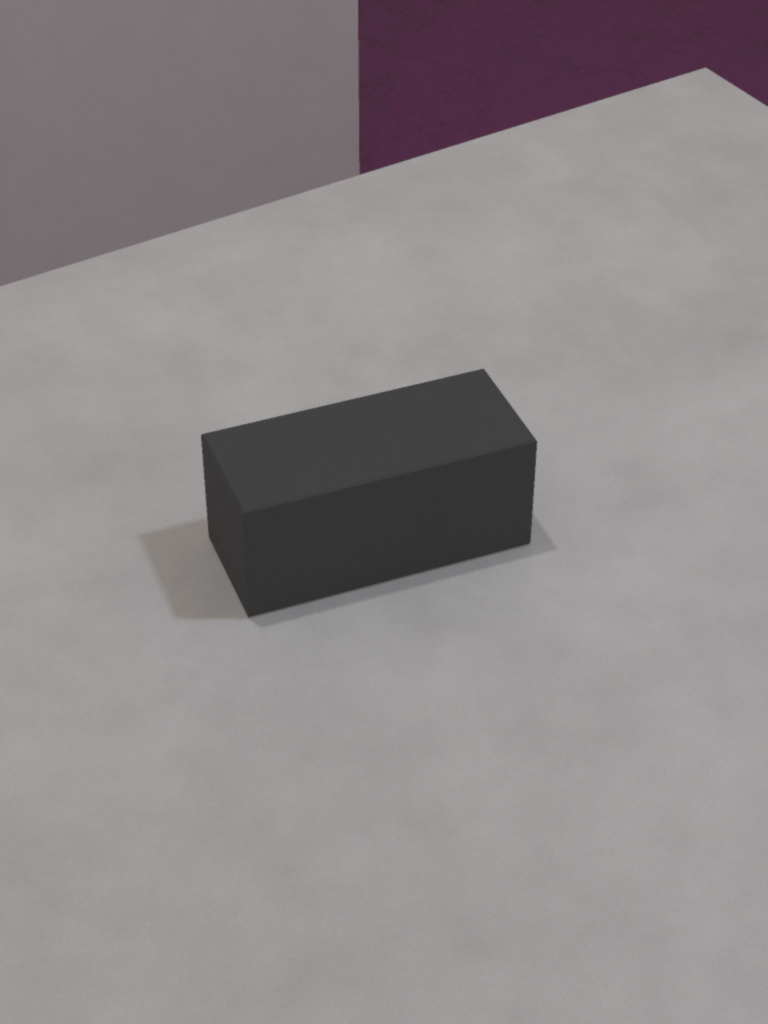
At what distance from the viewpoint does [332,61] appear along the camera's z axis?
1.851 metres

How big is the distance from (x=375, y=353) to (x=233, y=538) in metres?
0.153

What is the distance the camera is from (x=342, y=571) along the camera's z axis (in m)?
0.649

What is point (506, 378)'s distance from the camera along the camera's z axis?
0.752 metres

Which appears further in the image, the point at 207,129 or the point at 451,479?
the point at 207,129

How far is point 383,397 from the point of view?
2.176ft

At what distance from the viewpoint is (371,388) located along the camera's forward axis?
747 mm

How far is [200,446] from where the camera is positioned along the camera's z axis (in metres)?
0.719

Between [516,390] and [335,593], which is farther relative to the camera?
[516,390]

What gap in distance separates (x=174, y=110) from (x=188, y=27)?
0.266 ft

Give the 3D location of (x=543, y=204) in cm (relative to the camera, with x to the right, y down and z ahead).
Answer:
(7.1, -13.7, 85.2)

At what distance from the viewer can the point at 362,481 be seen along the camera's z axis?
628 mm

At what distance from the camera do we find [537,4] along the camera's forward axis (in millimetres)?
2442

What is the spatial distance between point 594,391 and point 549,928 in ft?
0.855

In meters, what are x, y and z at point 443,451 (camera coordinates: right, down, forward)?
(0.020, -0.020, 0.640)

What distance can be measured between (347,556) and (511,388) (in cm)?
13.5

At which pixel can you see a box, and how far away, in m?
[368,490], 0.631 m

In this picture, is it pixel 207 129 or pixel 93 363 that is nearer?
pixel 93 363
